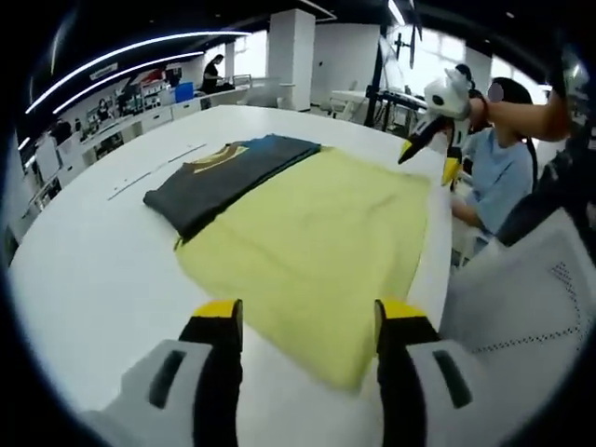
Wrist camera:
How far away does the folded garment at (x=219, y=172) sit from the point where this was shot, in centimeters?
Its depth is about 31.0cm.
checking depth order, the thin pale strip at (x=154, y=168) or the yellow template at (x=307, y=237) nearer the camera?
The yellow template is closer to the camera.
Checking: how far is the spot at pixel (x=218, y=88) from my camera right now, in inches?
Looks like 78.9in.
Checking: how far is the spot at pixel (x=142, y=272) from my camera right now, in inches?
It's roughly 6.3in from the lens.
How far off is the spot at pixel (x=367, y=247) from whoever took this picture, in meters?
Around 0.209m.
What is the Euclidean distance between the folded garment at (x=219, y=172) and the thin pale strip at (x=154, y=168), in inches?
I get 8.3in.
